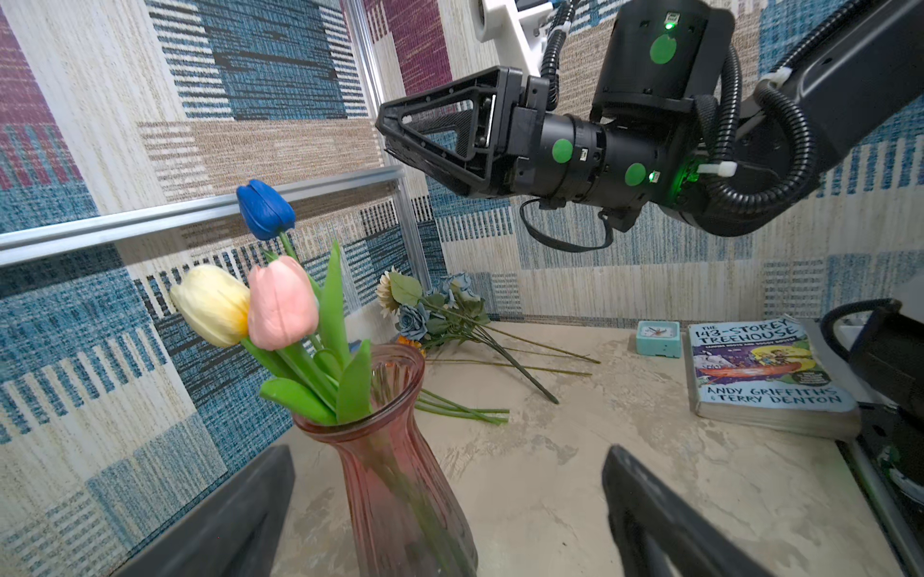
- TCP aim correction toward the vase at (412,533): 2.2 cm to the left; 18.0 cm down
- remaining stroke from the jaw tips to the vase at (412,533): 7.5 cm
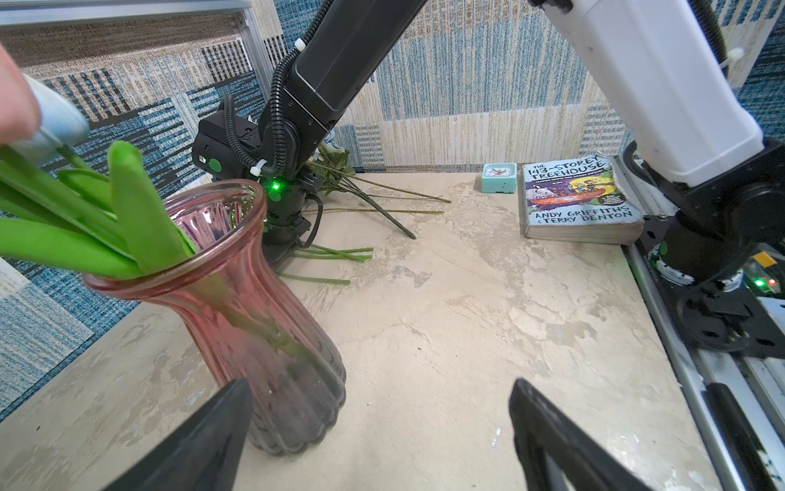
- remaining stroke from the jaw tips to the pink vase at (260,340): 8.0 cm
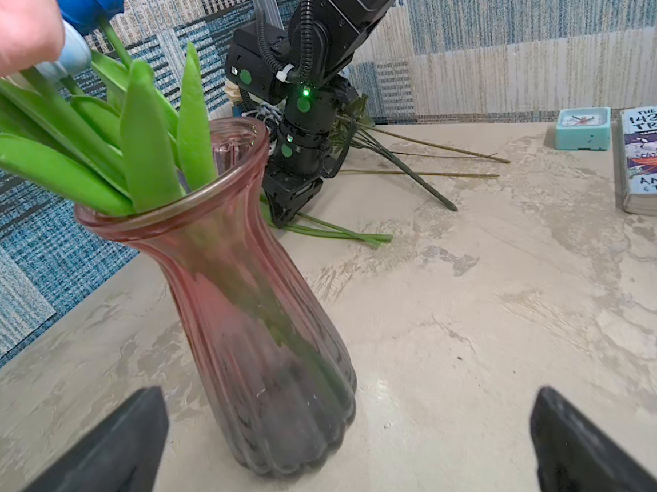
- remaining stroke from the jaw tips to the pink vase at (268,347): 10.0 cm
